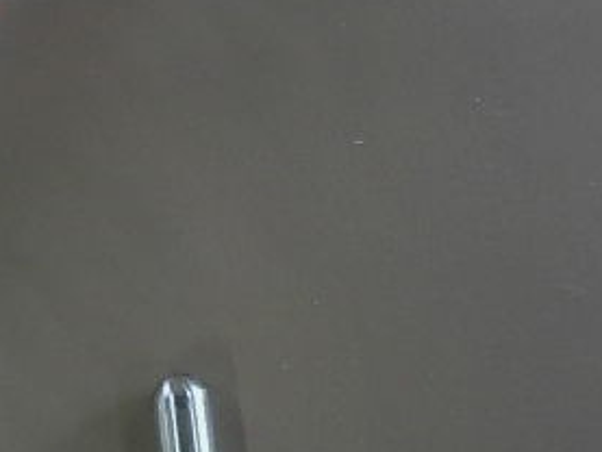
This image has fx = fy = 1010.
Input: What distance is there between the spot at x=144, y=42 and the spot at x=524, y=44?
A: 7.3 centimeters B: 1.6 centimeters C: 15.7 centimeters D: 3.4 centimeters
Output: C
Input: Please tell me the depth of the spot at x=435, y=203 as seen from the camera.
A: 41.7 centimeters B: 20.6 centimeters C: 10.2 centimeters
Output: A
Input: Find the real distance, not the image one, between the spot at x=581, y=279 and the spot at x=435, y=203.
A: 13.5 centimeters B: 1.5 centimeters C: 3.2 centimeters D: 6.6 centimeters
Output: D
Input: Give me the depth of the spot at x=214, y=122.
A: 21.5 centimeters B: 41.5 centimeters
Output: B
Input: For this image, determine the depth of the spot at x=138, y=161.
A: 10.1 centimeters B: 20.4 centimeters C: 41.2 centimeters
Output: C
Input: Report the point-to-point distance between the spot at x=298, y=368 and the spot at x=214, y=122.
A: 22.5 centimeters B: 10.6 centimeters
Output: B
